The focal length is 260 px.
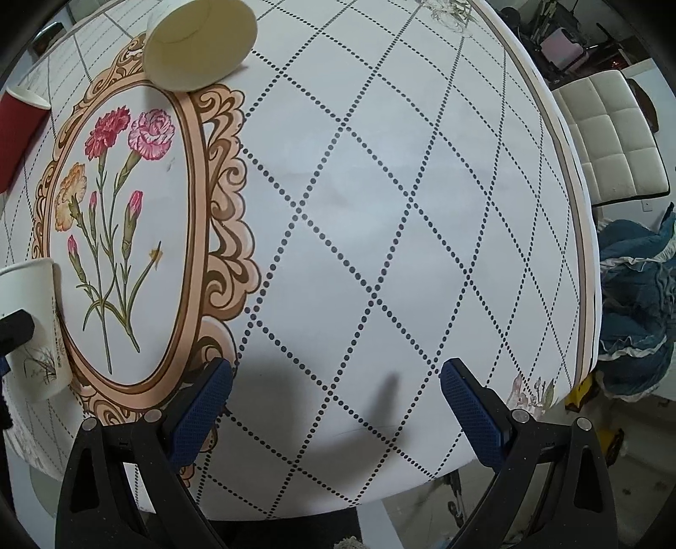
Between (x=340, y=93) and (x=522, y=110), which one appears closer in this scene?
(x=340, y=93)

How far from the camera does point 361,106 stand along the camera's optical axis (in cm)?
14.1

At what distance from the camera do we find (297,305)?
0.457 feet

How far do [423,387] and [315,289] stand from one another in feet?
0.313

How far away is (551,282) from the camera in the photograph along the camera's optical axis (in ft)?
0.583

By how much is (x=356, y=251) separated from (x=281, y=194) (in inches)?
2.08

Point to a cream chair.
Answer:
[609, 139]

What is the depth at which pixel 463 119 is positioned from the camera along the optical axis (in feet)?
0.505

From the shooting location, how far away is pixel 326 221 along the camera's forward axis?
5.53 inches

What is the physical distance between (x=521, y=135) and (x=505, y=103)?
1.48 inches

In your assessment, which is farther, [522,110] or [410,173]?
[522,110]

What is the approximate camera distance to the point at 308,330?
14.1cm

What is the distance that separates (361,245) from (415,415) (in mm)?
117

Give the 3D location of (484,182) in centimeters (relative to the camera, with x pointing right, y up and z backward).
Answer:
(10.9, 7.7, -15.8)

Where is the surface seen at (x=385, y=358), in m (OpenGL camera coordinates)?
(0.029, -0.043, -0.149)

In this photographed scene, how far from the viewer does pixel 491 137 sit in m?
0.159

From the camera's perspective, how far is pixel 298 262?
0.139 metres
